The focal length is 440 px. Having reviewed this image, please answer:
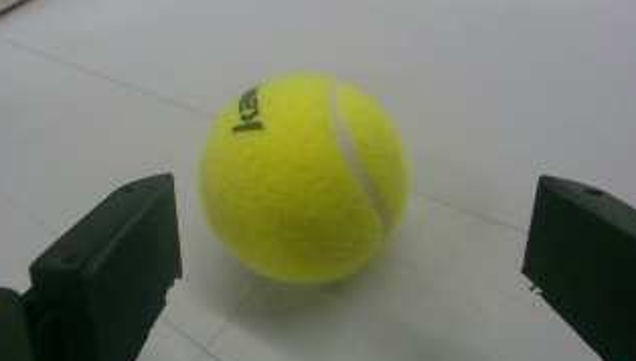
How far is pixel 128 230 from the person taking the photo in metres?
0.075

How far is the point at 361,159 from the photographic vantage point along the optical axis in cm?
11.9

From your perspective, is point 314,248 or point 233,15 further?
point 233,15

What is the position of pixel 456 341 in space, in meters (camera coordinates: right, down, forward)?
(0.043, 0.050, 0.137)

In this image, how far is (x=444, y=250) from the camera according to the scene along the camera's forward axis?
0.158 metres

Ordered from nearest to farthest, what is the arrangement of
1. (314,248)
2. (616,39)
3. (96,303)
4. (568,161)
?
(96,303) → (314,248) → (568,161) → (616,39)

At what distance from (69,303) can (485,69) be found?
0.212 m

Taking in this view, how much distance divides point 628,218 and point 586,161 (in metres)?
0.113

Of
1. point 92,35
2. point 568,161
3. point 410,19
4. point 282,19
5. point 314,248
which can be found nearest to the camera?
point 314,248

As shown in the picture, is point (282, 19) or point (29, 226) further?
point (282, 19)

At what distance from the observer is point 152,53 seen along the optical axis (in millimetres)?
289

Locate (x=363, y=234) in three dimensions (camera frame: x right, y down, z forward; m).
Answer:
(0.013, 0.015, 0.123)

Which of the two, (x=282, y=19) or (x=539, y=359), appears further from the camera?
(x=282, y=19)

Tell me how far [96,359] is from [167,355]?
3.49 inches

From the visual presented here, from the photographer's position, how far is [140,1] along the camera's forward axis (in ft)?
1.144

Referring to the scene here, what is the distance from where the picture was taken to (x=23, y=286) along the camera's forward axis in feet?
0.580

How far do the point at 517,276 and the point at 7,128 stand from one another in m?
0.280

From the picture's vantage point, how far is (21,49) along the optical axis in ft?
1.060

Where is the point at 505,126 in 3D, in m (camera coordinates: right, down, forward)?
(0.082, -0.024, 0.194)

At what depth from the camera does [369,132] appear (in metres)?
0.123

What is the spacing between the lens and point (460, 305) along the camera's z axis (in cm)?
14.4

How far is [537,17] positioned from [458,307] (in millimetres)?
184

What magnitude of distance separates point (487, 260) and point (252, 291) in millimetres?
83
